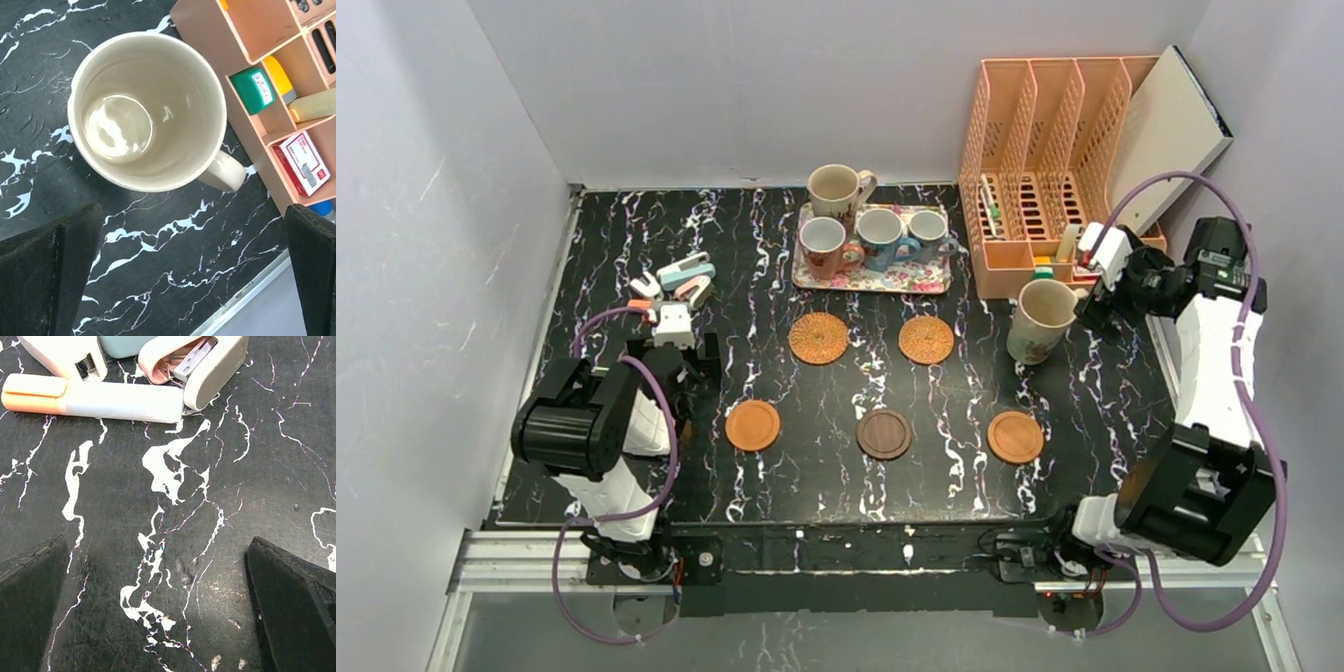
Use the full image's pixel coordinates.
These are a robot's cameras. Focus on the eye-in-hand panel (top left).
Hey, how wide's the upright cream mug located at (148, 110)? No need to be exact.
Approximately 93 mm.
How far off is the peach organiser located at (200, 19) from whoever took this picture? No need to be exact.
Approximately 289 mm.
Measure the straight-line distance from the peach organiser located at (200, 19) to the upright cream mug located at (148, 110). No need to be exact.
Approximately 95 mm.
